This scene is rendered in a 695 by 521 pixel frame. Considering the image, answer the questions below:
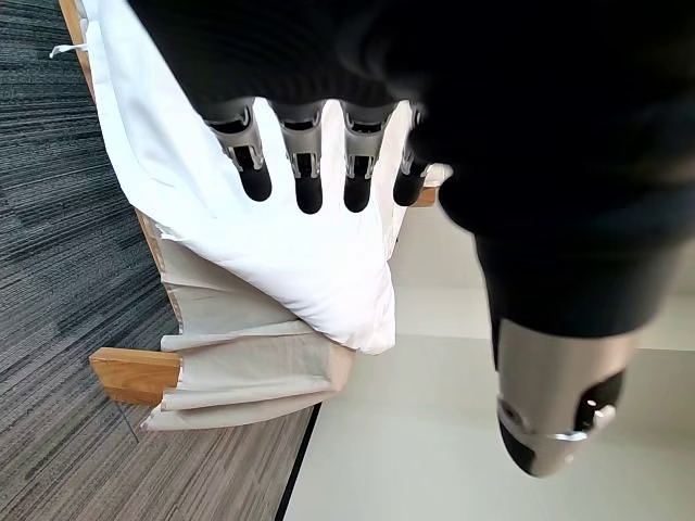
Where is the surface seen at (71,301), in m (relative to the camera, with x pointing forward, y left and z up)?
(0.620, 0.517, -0.039)

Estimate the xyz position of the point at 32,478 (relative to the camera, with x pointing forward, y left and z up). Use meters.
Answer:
(0.569, 0.549, -0.337)

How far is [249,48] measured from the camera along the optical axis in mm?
62

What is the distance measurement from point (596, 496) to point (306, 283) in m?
1.402

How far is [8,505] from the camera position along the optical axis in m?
0.534

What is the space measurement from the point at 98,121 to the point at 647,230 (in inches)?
33.56

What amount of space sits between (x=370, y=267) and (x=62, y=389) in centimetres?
59.9

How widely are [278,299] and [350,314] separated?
0.115 metres

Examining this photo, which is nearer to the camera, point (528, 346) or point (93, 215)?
point (528, 346)

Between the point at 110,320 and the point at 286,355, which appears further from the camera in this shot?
the point at 110,320

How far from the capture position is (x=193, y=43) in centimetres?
6.3

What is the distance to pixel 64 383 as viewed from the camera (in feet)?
2.024

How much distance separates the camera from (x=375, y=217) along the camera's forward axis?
1.767 feet

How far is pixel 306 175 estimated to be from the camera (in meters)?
0.159

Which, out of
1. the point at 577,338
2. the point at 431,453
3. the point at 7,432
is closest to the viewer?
the point at 577,338

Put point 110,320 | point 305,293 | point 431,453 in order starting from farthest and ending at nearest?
point 431,453 → point 110,320 → point 305,293

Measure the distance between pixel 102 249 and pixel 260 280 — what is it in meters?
0.446

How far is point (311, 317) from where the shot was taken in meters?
0.486

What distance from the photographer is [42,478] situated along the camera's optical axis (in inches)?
23.05

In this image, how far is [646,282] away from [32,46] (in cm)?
83.0

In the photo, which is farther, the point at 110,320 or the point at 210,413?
the point at 110,320

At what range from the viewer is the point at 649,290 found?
60 mm

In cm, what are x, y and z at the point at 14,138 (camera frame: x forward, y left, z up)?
(52.4, 53.1, 22.1)
